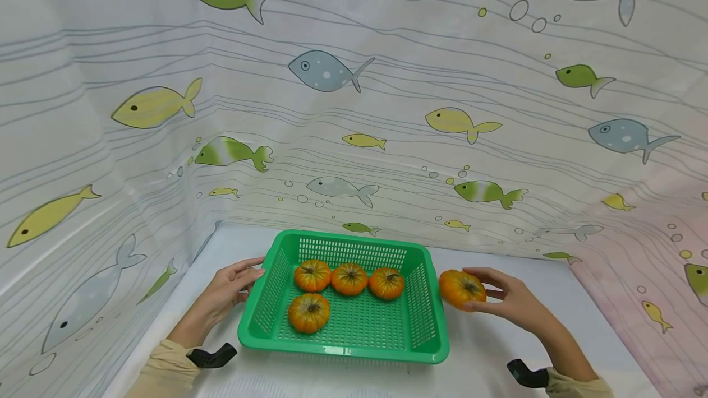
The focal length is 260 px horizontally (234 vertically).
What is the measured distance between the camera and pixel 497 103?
0.486m

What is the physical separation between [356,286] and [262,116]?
0.427 meters

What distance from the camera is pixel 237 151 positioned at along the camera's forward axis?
1.774ft

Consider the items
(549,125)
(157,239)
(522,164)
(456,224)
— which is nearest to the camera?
(157,239)

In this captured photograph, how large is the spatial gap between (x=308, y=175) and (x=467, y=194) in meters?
0.374

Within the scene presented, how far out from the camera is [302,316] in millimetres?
488

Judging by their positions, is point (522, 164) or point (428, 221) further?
point (428, 221)

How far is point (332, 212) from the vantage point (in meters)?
0.676

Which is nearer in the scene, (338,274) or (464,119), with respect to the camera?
(464,119)

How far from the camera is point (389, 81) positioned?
18.28 inches

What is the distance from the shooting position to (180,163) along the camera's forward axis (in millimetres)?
428

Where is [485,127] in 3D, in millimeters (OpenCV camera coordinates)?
(259, -158, 515)

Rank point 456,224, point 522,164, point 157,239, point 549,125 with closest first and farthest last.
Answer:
point 157,239
point 549,125
point 522,164
point 456,224

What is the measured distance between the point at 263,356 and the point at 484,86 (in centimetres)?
66.7

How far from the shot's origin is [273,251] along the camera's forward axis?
21.11 inches

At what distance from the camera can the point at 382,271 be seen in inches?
23.20

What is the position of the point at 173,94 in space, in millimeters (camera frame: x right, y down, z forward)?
(-240, -155, 356)

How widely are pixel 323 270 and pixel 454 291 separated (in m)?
0.270

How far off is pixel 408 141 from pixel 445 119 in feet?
0.269

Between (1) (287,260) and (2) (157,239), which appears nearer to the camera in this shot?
(2) (157,239)

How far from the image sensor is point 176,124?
377mm

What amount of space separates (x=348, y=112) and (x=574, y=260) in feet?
2.631

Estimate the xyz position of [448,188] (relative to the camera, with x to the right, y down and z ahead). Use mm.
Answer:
(220, -28, 607)
